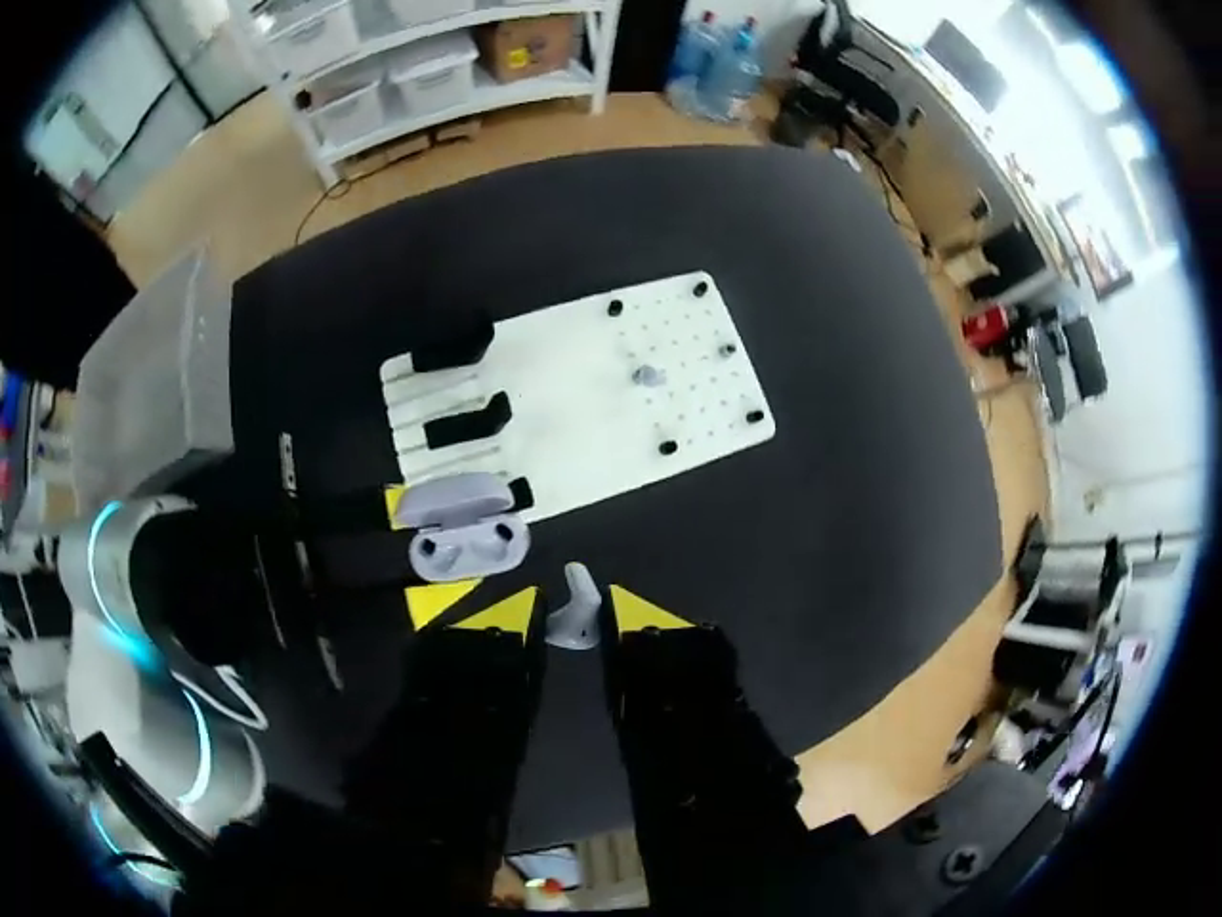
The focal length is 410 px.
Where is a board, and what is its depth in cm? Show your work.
Pixel: (631, 432)
Edges: (542, 309), (605, 499)
Size in the image = sqrt((605 - 542)^2 + (499 - 309)^2) = 200 px
Real size: about 15.9 cm
Depth = focal length * real size / size in the image = 410 * 15.9 / 200 = 32.6 cm
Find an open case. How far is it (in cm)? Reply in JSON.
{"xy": [463, 537], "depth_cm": 15.5}
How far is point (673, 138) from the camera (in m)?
1.290
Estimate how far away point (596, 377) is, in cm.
30.9
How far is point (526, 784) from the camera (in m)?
0.259
